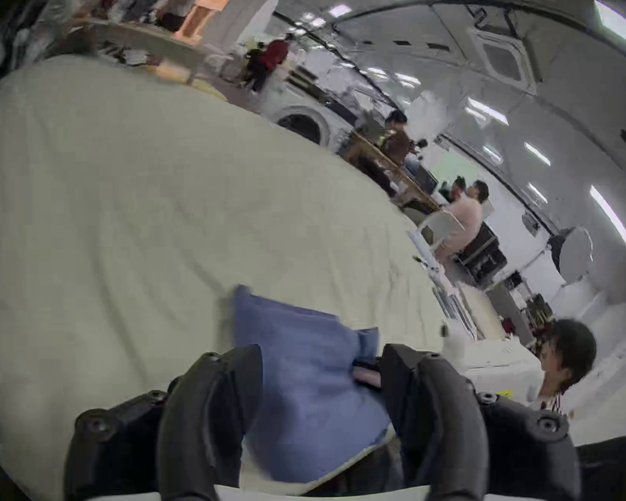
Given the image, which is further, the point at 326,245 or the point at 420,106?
the point at 420,106

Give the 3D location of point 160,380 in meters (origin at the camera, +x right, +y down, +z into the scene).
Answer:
(-0.120, 0.102, 0.123)

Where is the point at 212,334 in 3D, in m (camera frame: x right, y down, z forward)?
(-0.093, 0.078, 0.179)

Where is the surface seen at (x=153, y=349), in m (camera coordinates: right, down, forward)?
(-0.131, 0.080, 0.135)

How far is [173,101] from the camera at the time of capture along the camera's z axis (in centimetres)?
44.8

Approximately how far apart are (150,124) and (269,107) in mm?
987

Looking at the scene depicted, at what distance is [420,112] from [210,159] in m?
7.271

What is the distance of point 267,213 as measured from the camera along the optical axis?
0.360m

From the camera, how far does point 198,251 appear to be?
8.93 inches

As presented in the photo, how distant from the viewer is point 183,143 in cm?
34.0

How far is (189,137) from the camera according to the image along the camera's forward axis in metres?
0.367

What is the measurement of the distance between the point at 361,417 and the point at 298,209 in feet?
1.238

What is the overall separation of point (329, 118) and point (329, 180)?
2.629 ft

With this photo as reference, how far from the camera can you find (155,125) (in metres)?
0.321

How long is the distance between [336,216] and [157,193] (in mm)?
401

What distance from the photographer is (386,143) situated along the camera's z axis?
1571 mm

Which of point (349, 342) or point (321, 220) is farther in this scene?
point (321, 220)

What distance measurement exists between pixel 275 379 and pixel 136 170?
32.0 centimetres

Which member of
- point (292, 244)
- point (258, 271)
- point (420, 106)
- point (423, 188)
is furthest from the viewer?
point (420, 106)

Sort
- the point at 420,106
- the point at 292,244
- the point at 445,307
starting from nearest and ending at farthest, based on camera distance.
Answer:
the point at 292,244 → the point at 445,307 → the point at 420,106

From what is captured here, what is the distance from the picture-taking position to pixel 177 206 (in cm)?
24.4

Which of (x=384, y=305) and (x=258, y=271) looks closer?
(x=258, y=271)

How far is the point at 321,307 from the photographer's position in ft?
0.961
